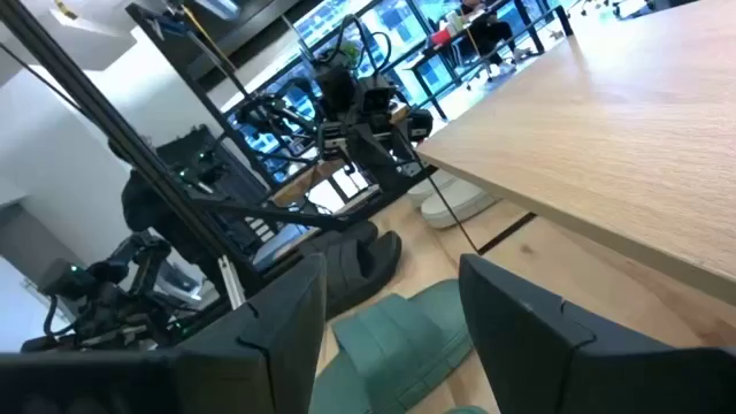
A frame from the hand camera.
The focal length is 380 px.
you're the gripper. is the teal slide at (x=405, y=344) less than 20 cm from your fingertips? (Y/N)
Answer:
N
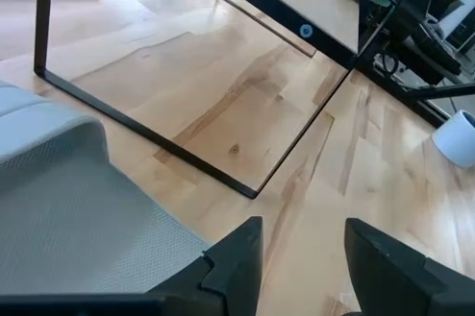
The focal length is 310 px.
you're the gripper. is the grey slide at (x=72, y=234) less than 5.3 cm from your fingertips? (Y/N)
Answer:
N
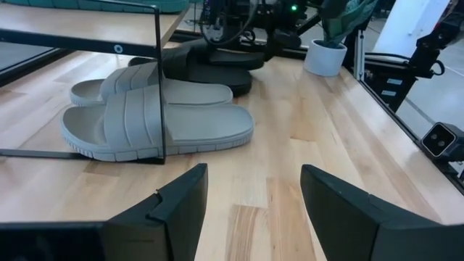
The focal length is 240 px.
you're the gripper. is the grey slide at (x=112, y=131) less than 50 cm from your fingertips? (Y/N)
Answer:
Y
